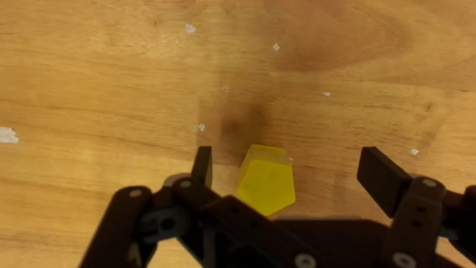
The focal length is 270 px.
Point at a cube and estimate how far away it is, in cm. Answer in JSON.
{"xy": [267, 185], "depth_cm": 18.0}
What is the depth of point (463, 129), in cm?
20.4
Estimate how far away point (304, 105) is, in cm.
20.6
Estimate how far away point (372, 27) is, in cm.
19.0
